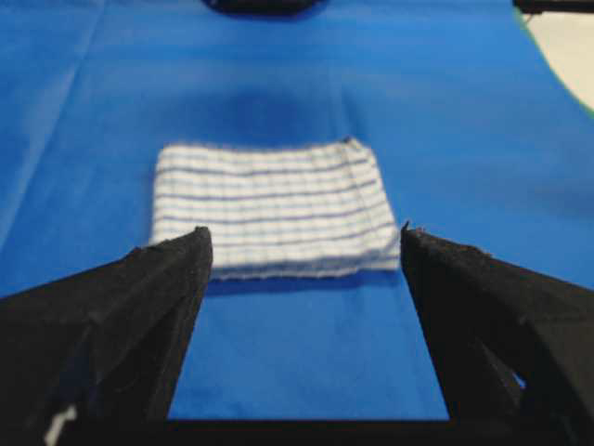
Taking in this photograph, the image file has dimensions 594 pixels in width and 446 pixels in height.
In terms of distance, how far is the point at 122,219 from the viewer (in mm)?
459

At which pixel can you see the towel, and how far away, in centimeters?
(272,209), 46.3 centimeters

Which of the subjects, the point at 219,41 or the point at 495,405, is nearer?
the point at 495,405

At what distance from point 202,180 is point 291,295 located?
0.129 m

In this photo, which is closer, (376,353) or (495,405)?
(495,405)

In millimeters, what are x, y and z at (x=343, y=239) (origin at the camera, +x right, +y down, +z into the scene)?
(42, 15, 438)

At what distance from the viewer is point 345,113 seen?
1.895ft

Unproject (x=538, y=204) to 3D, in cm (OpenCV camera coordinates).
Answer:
(21.1, -1.2, 49.4)

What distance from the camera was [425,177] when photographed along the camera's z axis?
51.3cm

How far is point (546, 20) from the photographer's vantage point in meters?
0.755

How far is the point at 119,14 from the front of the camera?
0.714 metres

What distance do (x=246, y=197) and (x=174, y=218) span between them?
61mm

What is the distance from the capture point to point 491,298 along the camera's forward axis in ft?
0.324

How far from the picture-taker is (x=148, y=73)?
2.023 feet

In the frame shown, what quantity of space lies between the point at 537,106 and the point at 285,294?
14.18 inches

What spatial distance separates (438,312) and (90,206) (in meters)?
0.386

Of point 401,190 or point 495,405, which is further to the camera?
point 401,190

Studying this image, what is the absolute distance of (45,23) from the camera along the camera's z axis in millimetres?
690
